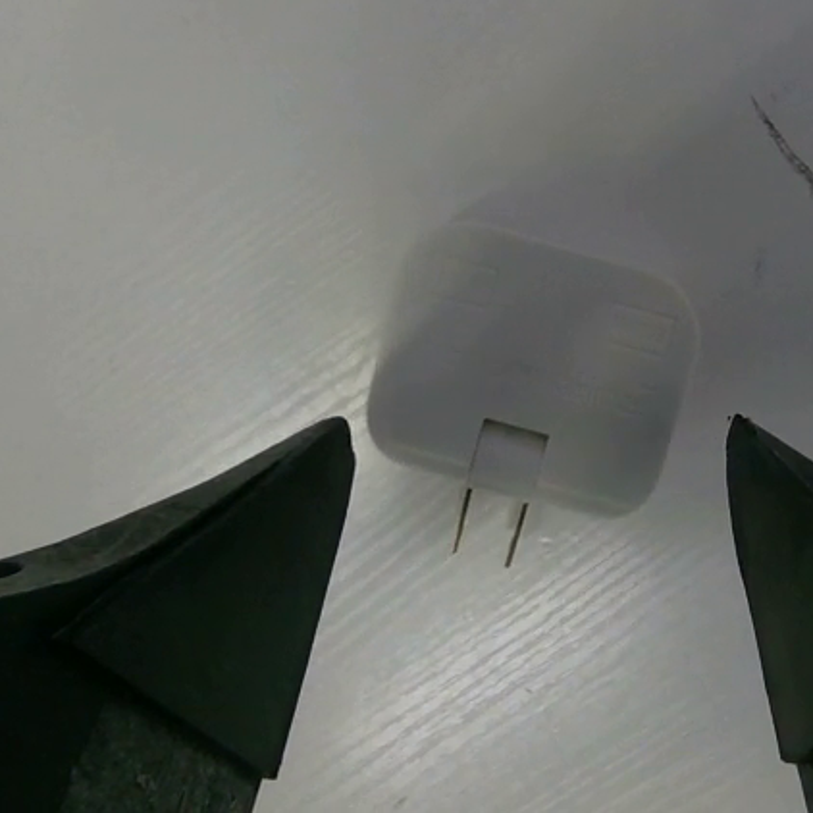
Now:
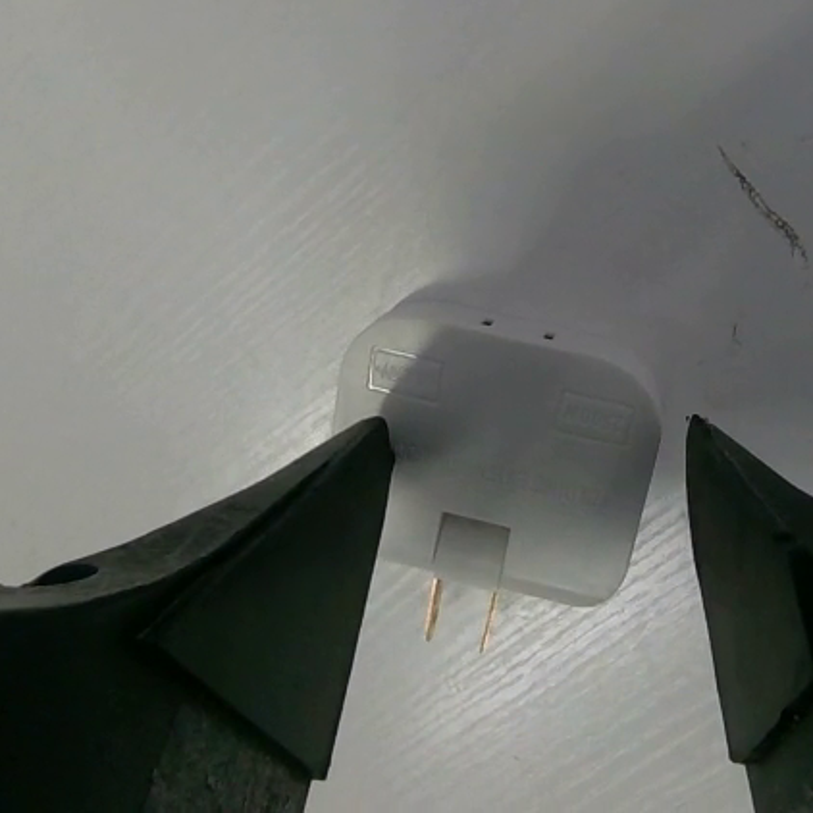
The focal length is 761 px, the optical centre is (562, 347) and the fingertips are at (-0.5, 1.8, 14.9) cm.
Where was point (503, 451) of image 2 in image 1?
[549, 365]
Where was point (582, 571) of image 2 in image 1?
[617, 479]
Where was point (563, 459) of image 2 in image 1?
[605, 373]
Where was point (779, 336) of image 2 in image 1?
[797, 272]
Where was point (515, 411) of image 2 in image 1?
[561, 326]
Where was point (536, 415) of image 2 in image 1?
[581, 330]
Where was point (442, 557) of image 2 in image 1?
[479, 465]
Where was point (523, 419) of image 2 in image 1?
[568, 333]
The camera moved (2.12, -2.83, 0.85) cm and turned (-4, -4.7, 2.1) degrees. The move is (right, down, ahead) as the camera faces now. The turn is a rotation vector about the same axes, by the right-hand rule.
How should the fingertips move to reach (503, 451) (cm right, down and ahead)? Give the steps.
In image 1: (549, 365)
Lens distortion: small
Without the rotation = (549, 365) rotated by (4, 4.7, -2.1) degrees = (611, 311)
Shift in y = 311 - 451 = -140 px
Pixels from centre = 311 - 347 = -36 px
Depth = (focal length × move down - pixels from centre × move ahead) / shift = (761 × (-2.83) - (-36) × 0.85) / (-140) = (-2153.63 - (-30.6)) / (-140) = -2123.03 / (-140) = 15.2 cm
Right of the camera = (x - centre x) × depth / focal length = (503 - 562) × 15.2 / 761 = -1.2 cm
Down from the camera = (y - centre y) × depth / focal length = (451 - 347) × 15.2 / 761 = 2.1 cm
From the fingertips = (right, down, depth) - fingertips = (-1.2, 2.1, 15.2) - (-0.5, 1.8, 14.9) = (-0.7, 0.3, 0.3) cm
Between the fingers? yes
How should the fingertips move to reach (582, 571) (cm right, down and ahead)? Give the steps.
In image 1: (617, 479)
Lens distortion: small
Without the rotation = (617, 479) rotated by (4, 4.7, -2.1) degrees = (683, 423)
Shift in y = 423 - 571 = -148 px
Pixels from centre = 423 - 347 = 76 px
Depth = (focal length × move down - pixels from centre × move ahead) / shift = (761 × (-2.83) - 76 × 0.85) / (-148) = (-2153.63 - 64.6) / (-148) = -2218.23 / (-148) = 15.0 cm
Right of the camera = (x - centre x) × depth / focal length = (582 - 562) × 15.0 / 761 = 0.4 cm
Down from the camera = (y - centre y) × depth / focal length = (571 - 347) × 15.0 / 761 = 4.4 cm
From the fingertips = (right, down, depth) - fingertips = (0.4, 4.4, 15.0) - (-0.5, 1.8, 14.9) = (0.9, 2.6, 0.1) cm
Between the fingers? maybe
